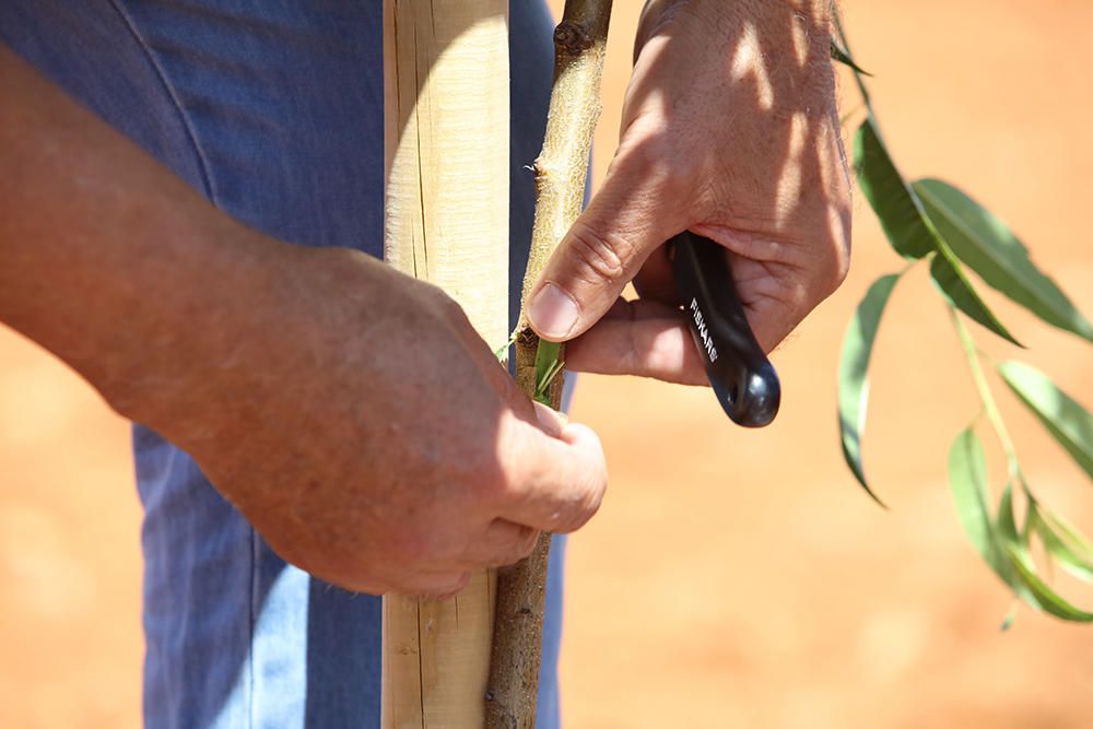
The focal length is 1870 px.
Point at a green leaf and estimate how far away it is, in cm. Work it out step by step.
Pixel: (860, 374)
Endpoints: (862, 488), (873, 282)
Span in the image = √((873 − 862)² + (488 − 282)²) = 206 px
Real span ≈ 7.9 cm
Depth = focal length × real span / span in the image = 1870 × 7.9 / 206 = 71.7 cm
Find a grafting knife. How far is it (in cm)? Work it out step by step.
Pixel: (723, 331)
Endpoints: (683, 233), (762, 425)
Span in the image = √((762 − 683)² + (425 − 233)²) = 208 px
Real span ≈ 7.6 cm
Depth = focal length × real span / span in the image = 1870 × 7.6 / 208 = 68.3 cm
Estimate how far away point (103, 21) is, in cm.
69.4
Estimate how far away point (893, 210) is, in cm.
70.9
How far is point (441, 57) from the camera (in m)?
0.648
